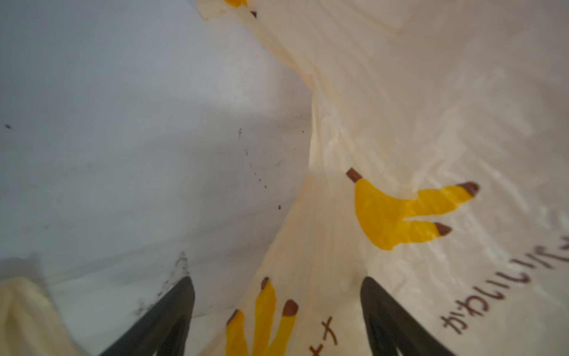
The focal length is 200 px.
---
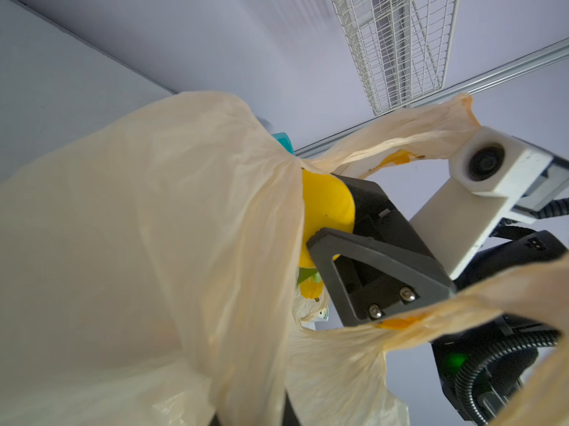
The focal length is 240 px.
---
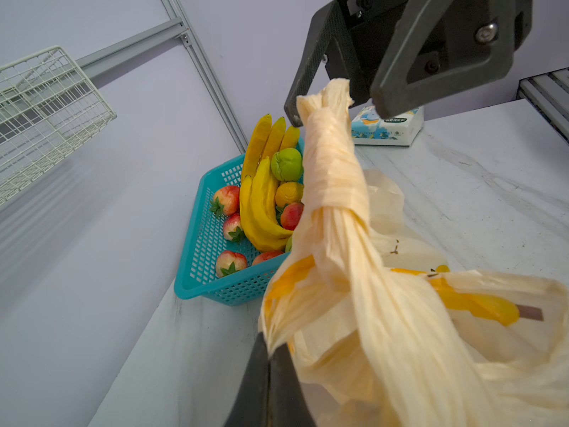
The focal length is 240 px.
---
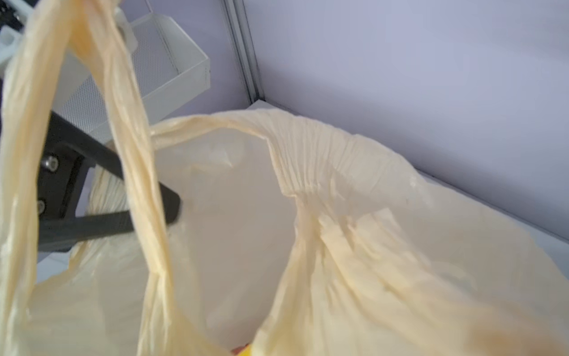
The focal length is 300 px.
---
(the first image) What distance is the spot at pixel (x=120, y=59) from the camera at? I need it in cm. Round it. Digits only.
13
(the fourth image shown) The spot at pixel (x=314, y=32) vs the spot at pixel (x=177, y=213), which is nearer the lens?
spot at pixel (x=177, y=213)
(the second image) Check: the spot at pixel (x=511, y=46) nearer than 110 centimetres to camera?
yes
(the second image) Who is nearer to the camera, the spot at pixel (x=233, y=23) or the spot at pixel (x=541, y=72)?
spot at pixel (x=233, y=23)
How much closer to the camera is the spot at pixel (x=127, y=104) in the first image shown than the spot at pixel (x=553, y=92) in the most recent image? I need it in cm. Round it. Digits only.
19
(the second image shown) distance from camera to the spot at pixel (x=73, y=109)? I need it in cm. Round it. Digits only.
27
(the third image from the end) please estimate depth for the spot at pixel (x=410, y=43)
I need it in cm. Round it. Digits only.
47
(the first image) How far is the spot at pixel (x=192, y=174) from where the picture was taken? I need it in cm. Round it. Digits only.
13
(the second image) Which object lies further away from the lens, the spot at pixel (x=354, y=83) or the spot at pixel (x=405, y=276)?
spot at pixel (x=354, y=83)
